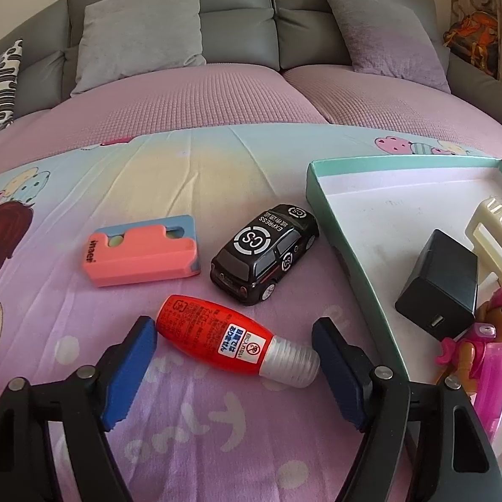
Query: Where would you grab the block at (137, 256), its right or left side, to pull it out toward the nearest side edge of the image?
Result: Left
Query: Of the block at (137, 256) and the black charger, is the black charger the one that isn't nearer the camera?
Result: No
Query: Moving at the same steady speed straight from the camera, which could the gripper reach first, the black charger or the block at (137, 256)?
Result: The black charger
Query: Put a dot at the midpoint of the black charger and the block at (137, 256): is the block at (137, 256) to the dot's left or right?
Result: Left
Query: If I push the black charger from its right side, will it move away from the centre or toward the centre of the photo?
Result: Toward the centre
